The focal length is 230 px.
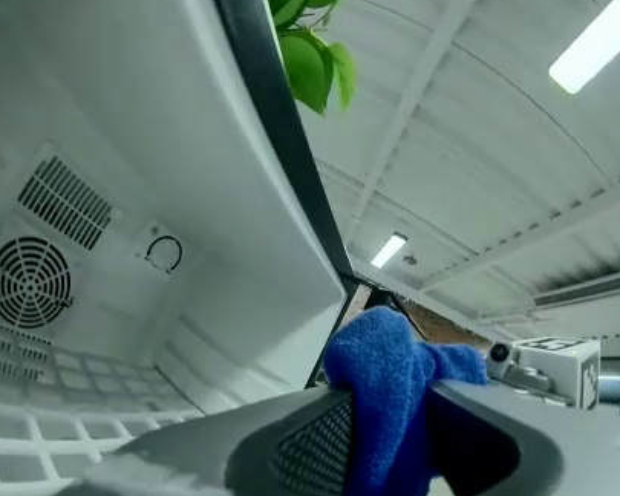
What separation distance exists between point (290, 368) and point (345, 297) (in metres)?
0.09

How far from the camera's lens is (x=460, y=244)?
8.314ft

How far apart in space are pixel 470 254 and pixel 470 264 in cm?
13.9

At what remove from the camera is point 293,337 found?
240 mm

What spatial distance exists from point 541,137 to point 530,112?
8.44 inches

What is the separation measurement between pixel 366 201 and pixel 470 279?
196.0 centimetres

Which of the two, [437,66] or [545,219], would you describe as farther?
[545,219]

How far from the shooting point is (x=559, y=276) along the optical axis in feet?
5.58

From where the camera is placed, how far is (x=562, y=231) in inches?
48.93

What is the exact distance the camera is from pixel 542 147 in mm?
1066

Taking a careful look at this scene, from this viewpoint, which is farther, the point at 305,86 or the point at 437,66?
the point at 437,66

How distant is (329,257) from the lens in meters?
0.18

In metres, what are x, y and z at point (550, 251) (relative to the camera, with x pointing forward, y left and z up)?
(1.593, -2.495, 0.006)

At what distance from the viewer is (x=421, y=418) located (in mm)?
84

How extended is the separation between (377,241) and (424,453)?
370.5 cm

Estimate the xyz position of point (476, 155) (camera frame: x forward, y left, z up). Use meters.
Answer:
(1.527, -1.327, 0.821)

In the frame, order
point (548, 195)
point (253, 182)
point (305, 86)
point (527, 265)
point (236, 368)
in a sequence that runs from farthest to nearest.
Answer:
point (527, 265) → point (548, 195) → point (236, 368) → point (305, 86) → point (253, 182)

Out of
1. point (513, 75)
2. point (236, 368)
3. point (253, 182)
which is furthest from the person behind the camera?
point (513, 75)

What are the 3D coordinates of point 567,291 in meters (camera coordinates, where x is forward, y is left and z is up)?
(1.637, -3.034, -0.501)

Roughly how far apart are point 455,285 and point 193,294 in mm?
3838

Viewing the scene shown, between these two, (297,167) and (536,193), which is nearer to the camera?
(297,167)

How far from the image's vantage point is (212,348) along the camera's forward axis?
0.26 meters

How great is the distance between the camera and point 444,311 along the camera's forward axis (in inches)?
146.53
